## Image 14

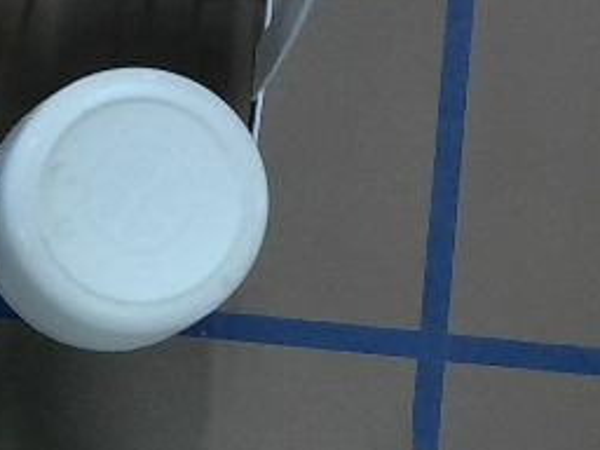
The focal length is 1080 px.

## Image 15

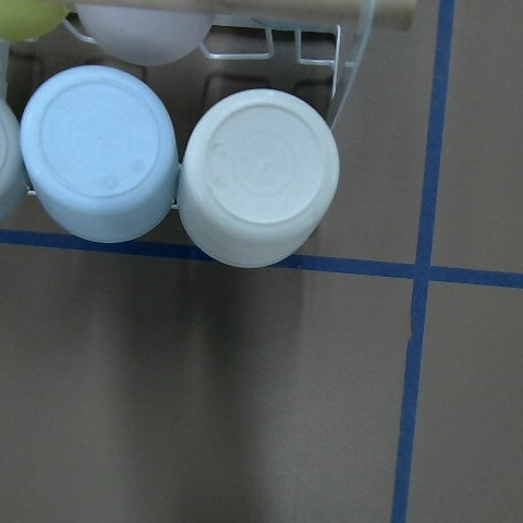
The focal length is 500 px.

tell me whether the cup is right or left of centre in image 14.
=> Left
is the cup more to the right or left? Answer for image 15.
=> Left
